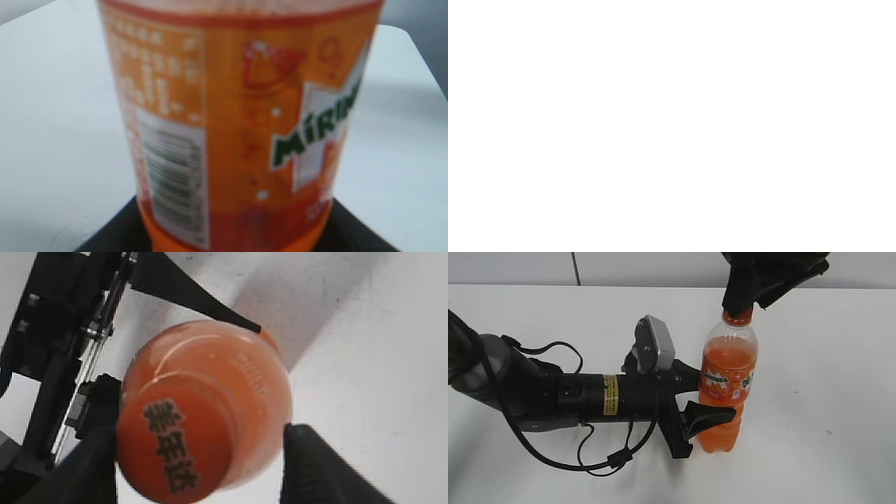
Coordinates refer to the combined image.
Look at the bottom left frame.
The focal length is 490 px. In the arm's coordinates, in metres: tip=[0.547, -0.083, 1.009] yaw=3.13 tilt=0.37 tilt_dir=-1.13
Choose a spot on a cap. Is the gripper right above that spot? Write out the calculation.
Cap: at (174, 446)
Where the gripper would land: (201, 466)
Offset right in the image ≈ -0.006 m
Offset up in the image ≈ 0.006 m
Image right, in the arm's axes = (cos(yaw), sin(yaw)) = (cos(3.13), sin(3.13)) = (-1.000, 0.012)
Image up, in the arm's axes = (-sin(yaw), cos(yaw)) = (-0.012, -1.000)
Move = offset right * image right + offset up * image up = -0.006 * (-1.000, 0.012) + 0.006 * (-0.012, -1.000) = (0.006, -0.006) m
Goal = tip + move = (0.547, -0.083) + (0.006, -0.006) = (0.553, -0.089) m
Distance to move = sqrt(0.006^2 + (-0.006)^2) = 0.008 m
Lined up (within 0.02 m)? 0.008 < 0.02, so yes
